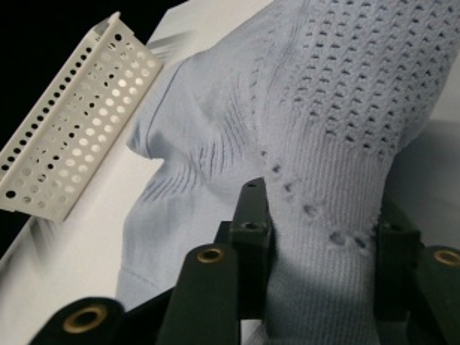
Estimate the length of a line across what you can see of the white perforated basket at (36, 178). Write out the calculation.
True size ≈ 23.5 cm
Opposite edges: (15, 209), (135, 39)
Apparent size = √((135 − 15)² + (209 − 39)²) = 208 px
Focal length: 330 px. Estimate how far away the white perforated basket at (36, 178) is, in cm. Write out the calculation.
Depth = focal length × true size / apparent size = 330 × 23.5 / 208 = 37.3 cm
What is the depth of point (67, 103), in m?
0.359
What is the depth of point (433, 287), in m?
0.060
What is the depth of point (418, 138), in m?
0.139
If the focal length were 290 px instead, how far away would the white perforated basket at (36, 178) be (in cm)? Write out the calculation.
Depth = focal length × true size / apparent size = 290 × 23.5 / 208 = 32.8 cm
